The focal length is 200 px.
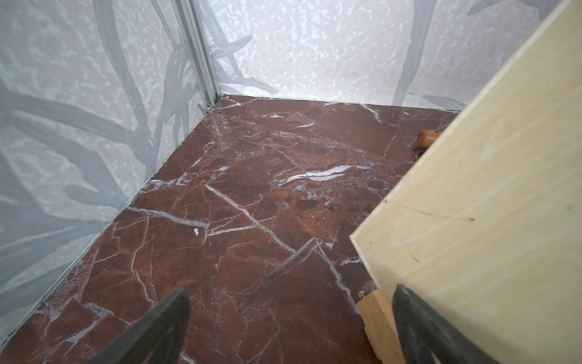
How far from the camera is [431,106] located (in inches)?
15.35

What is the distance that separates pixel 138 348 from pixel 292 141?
273 millimetres

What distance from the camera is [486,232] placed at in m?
0.080

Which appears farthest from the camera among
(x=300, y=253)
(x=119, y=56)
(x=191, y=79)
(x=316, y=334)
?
(x=191, y=79)

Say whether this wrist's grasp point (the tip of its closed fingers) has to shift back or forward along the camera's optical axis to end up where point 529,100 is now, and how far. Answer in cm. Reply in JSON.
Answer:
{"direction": "back", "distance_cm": 2.2}

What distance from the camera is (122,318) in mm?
163

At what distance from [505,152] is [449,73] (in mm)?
376

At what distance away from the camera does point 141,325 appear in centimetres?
7.1

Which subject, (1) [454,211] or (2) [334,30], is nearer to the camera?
(1) [454,211]

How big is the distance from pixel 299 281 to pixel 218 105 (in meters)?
0.338

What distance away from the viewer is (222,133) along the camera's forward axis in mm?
330

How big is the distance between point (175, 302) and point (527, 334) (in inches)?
5.05

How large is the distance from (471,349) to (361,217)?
6.31 inches

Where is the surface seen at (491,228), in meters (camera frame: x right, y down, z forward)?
(0.078, 0.017, 0.079)

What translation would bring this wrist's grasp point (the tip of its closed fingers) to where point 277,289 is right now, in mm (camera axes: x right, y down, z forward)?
(-11, 36, 78)

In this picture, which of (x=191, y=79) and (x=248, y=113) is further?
(x=191, y=79)

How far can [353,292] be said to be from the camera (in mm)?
170

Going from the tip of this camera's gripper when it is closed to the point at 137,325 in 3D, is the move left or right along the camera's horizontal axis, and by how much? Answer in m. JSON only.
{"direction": "left", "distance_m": 0.054}

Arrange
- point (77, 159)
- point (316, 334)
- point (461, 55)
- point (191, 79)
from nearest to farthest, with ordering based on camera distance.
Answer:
point (316, 334) → point (77, 159) → point (461, 55) → point (191, 79)

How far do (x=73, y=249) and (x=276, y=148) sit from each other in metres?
0.276

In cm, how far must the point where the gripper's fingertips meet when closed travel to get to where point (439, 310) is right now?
6.7

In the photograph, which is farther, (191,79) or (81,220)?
(191,79)

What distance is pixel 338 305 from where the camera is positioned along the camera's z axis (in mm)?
164

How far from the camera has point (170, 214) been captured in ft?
0.750

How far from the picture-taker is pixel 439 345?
6.5 cm

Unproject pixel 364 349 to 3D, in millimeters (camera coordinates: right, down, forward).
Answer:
(53, 113, 145)

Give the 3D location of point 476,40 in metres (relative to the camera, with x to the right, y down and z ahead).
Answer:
(0.293, -0.206, 0.319)
